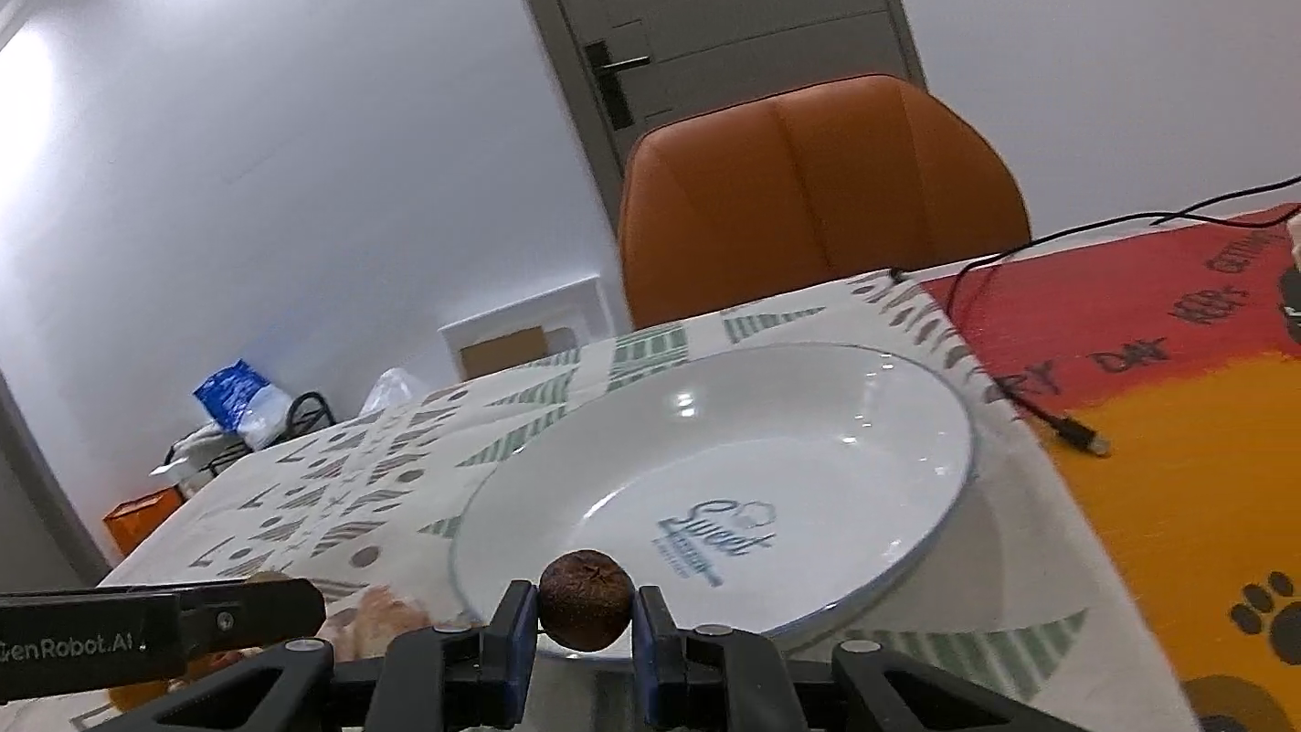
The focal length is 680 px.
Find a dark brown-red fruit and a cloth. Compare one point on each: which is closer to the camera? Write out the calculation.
Dark brown-red fruit: pixel (587, 592), depth ≈ 13.0 cm
Cloth: pixel (1014, 600), depth ≈ 18.3 cm
Comparison: 13.0 < 18.3
Closer: dark brown-red fruit
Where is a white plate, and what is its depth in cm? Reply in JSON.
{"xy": [770, 485], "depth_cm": 28.8}
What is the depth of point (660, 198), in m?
0.719
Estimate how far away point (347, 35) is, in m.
1.522
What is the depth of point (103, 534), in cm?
234.2
